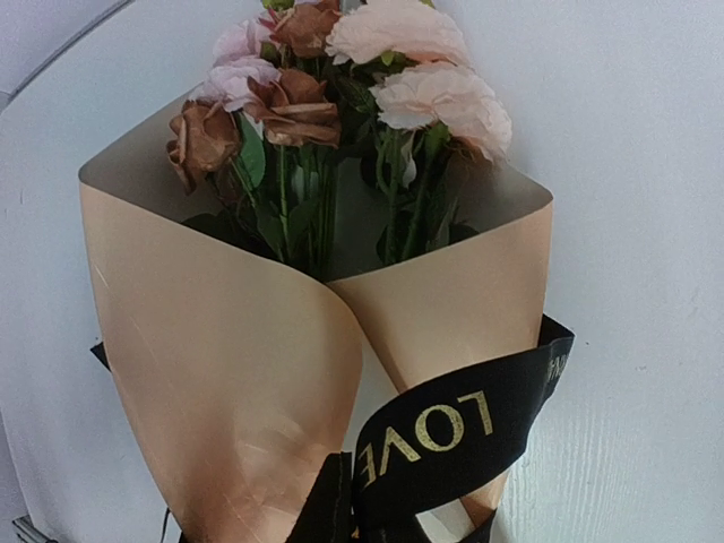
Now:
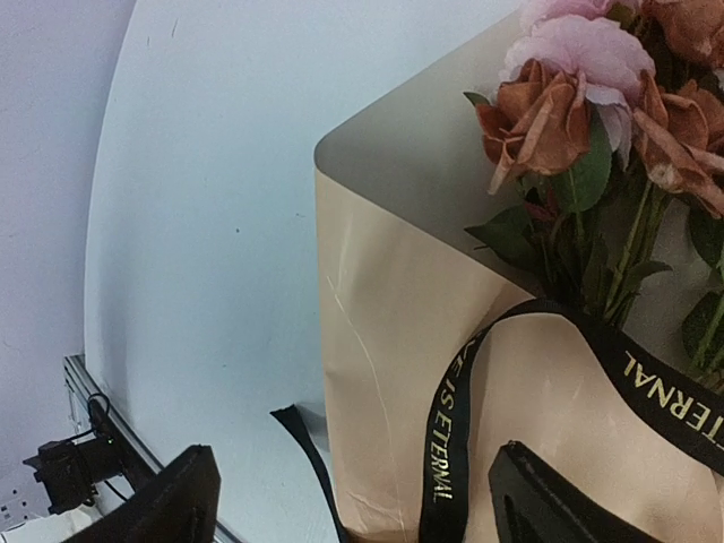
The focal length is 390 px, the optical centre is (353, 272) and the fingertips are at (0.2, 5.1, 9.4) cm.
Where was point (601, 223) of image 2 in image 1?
[270, 190]
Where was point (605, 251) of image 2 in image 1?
[270, 207]
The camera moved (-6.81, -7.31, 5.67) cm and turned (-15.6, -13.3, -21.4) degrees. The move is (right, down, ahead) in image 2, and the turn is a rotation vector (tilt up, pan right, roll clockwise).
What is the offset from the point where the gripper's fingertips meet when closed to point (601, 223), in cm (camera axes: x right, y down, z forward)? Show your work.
In image 1: (270, 190)
Lens distortion: too large to triangulate
Estimated depth: about 13.7 cm
Right of the camera: about 10.1 cm
Down from the camera: about -2.0 cm
Offset = (right, down, depth) - fingertips = (10.1, -2.0, 13.7) - (0.2, 5.1, 9.4) = (9.9, -7.1, 4.3) cm
Between the fingers? no
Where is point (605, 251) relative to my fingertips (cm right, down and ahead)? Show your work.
In image 1: (270, 207)
Lens distortion: too large to triangulate
Estimated depth: about 14.0 cm
Right of the camera: about 10.5 cm
Down from the camera: about -0.9 cm
Offset = (right, down, depth) - fingertips = (10.5, -0.9, 14.0) - (0.2, 5.1, 9.4) = (10.3, -6.0, 4.6) cm
Between the fingers? no
